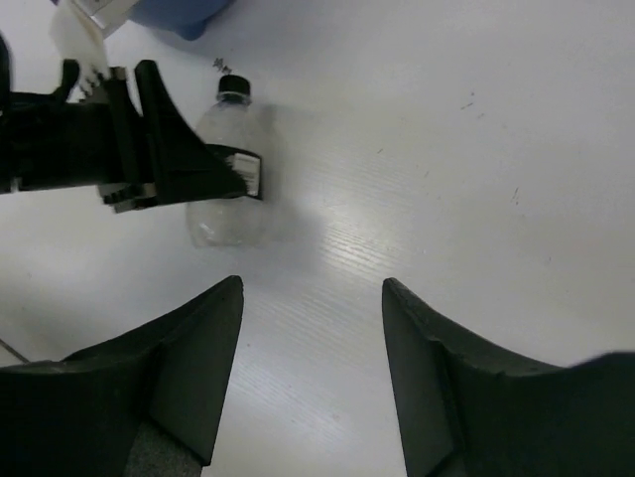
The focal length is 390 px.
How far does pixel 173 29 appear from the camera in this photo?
0.427 meters

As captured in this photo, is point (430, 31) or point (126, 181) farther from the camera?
point (430, 31)

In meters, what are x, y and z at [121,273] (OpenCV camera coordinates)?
(-0.220, 0.041, 0.415)

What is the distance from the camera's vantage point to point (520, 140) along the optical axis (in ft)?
1.008

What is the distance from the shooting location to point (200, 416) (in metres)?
0.097

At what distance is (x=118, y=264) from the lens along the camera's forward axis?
41.8 cm

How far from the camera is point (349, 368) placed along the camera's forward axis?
320 millimetres

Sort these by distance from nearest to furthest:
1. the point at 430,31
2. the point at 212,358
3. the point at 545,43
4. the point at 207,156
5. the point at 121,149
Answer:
1. the point at 212,358
2. the point at 121,149
3. the point at 207,156
4. the point at 545,43
5. the point at 430,31

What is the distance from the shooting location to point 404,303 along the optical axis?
11.2 centimetres

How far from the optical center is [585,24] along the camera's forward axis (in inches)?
12.05

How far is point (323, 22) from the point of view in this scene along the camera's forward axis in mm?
386

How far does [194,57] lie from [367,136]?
23.1 centimetres

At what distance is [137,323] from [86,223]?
141mm

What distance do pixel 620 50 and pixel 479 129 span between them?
11.5cm

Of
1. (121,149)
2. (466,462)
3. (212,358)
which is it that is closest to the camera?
(466,462)

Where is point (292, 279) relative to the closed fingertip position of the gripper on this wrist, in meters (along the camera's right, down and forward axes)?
(-0.025, 0.020, 0.201)

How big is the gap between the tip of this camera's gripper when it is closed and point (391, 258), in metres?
0.185

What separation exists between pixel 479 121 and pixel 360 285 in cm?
16.8

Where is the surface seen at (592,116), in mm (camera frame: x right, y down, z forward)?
(203, -90, 293)

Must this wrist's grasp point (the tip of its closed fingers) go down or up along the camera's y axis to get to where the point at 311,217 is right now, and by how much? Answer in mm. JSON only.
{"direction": "up", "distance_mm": 36}

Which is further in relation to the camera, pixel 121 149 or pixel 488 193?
pixel 488 193

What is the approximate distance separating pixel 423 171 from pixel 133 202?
0.745 ft

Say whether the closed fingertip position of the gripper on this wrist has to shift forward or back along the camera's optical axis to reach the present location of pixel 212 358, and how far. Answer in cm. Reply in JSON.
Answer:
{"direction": "back", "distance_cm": 4.3}

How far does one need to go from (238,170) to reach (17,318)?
0.353m

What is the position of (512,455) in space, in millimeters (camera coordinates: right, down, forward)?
(23, 27, 48)

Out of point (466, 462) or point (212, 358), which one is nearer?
point (466, 462)

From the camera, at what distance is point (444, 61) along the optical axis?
33.9 cm
